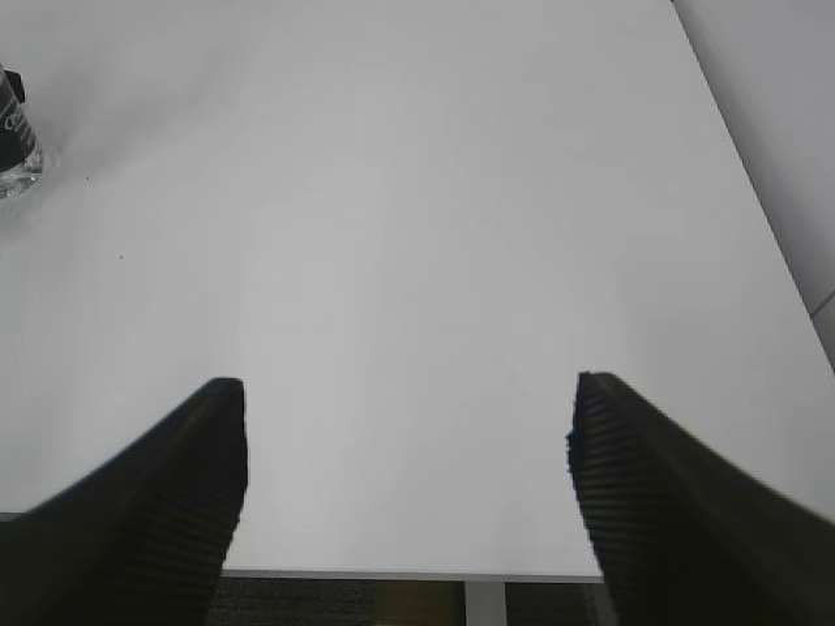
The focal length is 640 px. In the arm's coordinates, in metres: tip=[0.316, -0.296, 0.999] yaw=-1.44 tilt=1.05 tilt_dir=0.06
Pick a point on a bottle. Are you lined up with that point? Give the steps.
Bottle: pixel (21, 155)
Where the gripper would land if lowered vertically: (342, 622)
Offset right in the picture ≈ -0.228 m
Offset up in the picture ≈ 0.277 m
Picture right, in the arm's axes = (cos(yaw), sin(yaw)) = (cos(-1.44), sin(-1.44)) = (0.130, -0.991)
Picture up, in the arm's axes = (-sin(yaw), cos(yaw)) = (0.991, 0.130)
Move = offset right * picture right + offset up * picture up = -0.228 * (0.130, -0.991) + 0.277 * (0.991, 0.130) = (0.245, 0.262) m
Goal = tip + move = (0.316, -0.296) + (0.245, 0.262) = (0.561, -0.034) m
Distance to move = sqrt(0.245^2 + 0.262^2) = 0.359 m
Lined up (within 0.02 m)? 0.359 >= 0.02, so no
